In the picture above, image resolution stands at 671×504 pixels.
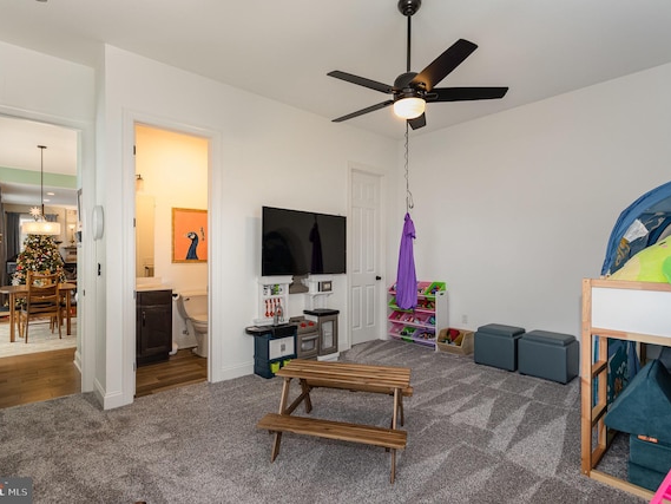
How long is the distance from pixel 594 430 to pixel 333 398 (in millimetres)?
1951

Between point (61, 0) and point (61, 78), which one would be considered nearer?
point (61, 0)

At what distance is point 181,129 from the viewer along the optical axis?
11.4 feet

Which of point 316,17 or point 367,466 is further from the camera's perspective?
point 316,17

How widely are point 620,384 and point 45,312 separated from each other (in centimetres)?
696

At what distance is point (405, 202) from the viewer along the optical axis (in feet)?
18.4

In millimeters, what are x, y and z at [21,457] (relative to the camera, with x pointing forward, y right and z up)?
(2289, -1957, -1279)

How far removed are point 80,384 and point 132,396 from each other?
0.88m

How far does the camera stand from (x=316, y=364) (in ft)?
9.05

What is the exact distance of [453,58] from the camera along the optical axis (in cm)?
223

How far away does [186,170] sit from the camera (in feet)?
16.6

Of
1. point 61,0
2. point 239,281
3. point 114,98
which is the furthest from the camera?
point 239,281

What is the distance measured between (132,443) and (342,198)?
3.48 metres

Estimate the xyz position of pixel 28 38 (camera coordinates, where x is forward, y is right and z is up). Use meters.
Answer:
(2.93, -2.45, 1.70)

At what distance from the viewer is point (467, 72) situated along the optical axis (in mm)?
3533

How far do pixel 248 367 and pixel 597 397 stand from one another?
9.90 ft

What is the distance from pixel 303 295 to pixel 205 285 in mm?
1619

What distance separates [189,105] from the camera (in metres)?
3.51

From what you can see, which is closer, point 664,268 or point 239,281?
point 664,268

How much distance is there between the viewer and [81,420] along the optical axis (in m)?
2.80

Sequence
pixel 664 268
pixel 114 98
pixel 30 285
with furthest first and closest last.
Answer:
pixel 30 285 → pixel 114 98 → pixel 664 268

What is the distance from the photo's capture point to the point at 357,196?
528cm

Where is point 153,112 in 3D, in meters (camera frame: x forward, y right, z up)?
(3.28, -1.61, 1.23)
